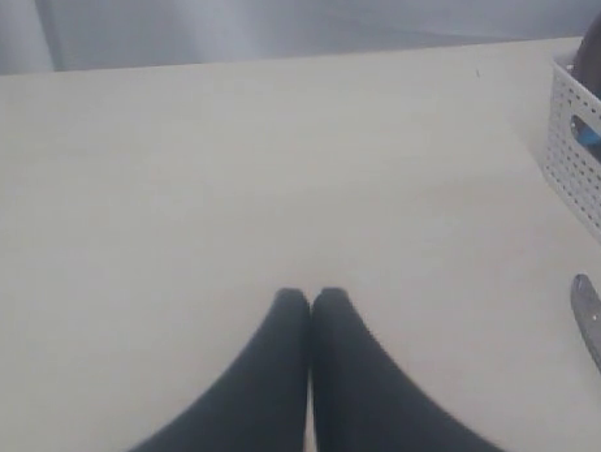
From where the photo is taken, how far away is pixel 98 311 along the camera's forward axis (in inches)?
15.57

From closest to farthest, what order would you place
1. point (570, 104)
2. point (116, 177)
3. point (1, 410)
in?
point (1, 410) → point (570, 104) → point (116, 177)

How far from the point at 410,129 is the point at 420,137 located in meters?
0.017

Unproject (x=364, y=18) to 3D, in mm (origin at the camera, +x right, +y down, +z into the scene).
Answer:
(98, -313, 949)

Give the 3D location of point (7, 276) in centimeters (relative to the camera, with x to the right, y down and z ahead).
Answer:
(-18.9, 3.2, 42.4)

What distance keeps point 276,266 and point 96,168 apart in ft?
0.639

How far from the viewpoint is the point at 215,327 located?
0.381 m

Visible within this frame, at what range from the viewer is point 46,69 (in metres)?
0.974

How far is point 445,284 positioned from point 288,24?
65.4cm

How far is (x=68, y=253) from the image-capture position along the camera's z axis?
1.441ft

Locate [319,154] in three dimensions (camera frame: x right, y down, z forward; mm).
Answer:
(16, -59, 526)

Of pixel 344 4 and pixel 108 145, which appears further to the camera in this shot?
pixel 344 4

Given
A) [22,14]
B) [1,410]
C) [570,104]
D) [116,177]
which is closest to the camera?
[1,410]

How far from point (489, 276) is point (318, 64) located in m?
0.353

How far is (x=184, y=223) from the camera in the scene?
46.0 centimetres

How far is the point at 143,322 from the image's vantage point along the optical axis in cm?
38.7

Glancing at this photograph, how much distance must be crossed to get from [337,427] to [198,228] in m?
0.391

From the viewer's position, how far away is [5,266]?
0.432 m

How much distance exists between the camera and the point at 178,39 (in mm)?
956

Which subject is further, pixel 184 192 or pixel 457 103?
pixel 457 103

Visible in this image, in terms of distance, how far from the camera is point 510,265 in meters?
0.411

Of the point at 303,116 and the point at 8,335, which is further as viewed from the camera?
the point at 303,116
